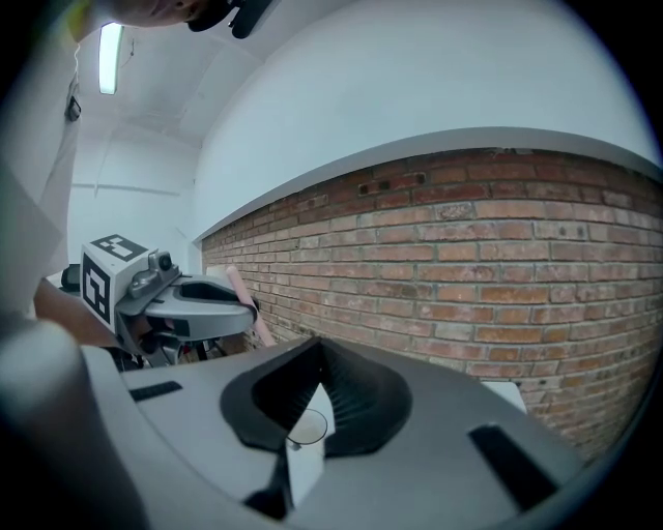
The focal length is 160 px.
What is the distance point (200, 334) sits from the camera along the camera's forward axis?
11.2 centimetres

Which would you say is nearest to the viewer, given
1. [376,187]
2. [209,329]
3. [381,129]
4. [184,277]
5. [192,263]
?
[209,329]

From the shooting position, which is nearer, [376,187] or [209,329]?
[209,329]

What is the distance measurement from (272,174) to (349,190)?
32.7 cm

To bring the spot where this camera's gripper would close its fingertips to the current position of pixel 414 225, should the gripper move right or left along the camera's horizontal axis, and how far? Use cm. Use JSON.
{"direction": "right", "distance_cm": 25.8}

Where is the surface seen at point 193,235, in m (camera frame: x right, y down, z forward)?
(-1.697, -0.341, 1.556)

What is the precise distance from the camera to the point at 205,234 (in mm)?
1315

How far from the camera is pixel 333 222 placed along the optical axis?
58.9cm

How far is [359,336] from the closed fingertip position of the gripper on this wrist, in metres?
0.487

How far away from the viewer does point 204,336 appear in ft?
0.376

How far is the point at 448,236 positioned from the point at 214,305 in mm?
516

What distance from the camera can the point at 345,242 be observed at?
22.11 inches

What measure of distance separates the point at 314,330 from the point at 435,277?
1.694 feet

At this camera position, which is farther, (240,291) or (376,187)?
(376,187)

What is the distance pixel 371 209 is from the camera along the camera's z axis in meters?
0.501

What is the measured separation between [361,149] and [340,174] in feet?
0.484

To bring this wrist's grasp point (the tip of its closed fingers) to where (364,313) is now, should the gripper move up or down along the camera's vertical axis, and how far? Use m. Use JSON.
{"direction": "down", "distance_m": 0.121}

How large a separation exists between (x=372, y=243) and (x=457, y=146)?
384 millimetres

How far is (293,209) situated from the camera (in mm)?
708

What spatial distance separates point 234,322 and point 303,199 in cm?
64.5

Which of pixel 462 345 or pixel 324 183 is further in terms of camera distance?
pixel 324 183

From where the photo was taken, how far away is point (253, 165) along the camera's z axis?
0.673m

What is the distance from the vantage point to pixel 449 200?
36.5 centimetres

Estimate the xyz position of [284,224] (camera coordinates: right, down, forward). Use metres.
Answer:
(-0.229, -0.193, 0.747)

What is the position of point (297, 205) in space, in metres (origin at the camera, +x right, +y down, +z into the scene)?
(-0.151, -0.267, 0.693)

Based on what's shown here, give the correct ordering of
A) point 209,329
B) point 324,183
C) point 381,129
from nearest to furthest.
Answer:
point 209,329 < point 381,129 < point 324,183

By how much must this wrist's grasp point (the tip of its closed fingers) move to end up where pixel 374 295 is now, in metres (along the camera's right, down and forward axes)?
(0.153, 0.055, 0.395)
